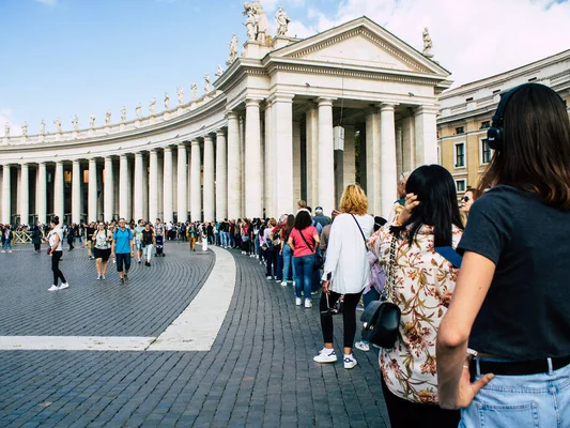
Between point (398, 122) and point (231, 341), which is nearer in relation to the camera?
point (231, 341)

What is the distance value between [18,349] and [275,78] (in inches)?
989

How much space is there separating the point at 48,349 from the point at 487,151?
142 feet

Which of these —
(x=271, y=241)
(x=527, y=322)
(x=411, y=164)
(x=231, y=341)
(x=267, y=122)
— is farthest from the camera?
(x=411, y=164)

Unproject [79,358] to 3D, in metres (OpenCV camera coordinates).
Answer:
(-2.82, 1.99, 6.81)

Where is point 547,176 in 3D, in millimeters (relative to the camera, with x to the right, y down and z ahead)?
(972, -141, 1800)

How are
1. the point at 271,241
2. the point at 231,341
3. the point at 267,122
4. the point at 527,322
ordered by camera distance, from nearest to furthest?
the point at 527,322
the point at 231,341
the point at 271,241
the point at 267,122

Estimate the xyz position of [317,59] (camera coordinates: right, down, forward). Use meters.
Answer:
(2.02, -9.71, 30.78)

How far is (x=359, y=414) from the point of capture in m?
4.74

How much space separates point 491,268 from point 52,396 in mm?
5179

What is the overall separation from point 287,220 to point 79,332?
245 inches

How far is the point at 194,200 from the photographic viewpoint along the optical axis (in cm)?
4512

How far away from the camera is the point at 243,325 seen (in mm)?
8822

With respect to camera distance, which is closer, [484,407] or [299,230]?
[484,407]

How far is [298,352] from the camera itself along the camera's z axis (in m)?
7.03

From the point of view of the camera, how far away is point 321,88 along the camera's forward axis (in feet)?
101

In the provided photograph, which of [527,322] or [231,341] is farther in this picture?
[231,341]

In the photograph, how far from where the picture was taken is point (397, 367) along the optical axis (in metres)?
2.86

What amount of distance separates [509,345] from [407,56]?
34.4 metres

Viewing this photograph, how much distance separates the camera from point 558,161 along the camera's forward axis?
184 cm

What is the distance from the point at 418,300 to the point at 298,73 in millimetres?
28957

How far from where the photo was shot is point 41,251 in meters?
33.1

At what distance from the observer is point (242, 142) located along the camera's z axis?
118 ft
